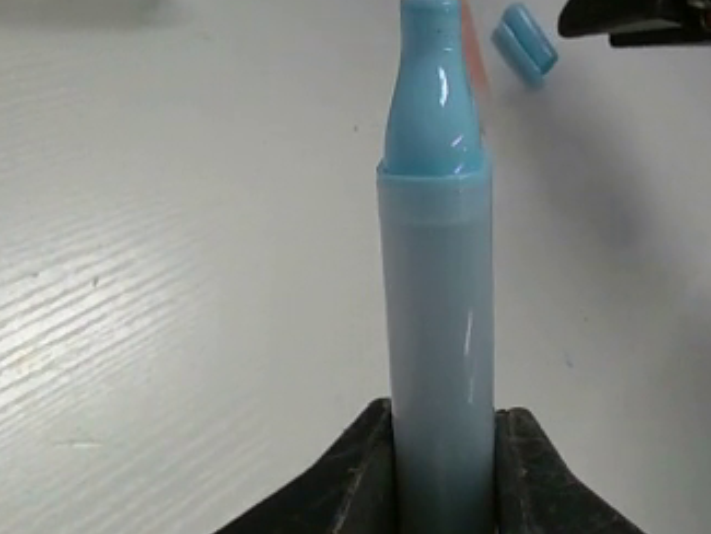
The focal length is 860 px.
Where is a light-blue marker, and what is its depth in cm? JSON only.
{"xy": [432, 173], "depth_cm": 10.3}
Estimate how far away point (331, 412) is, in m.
0.316
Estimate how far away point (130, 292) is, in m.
0.290
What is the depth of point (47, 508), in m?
0.245
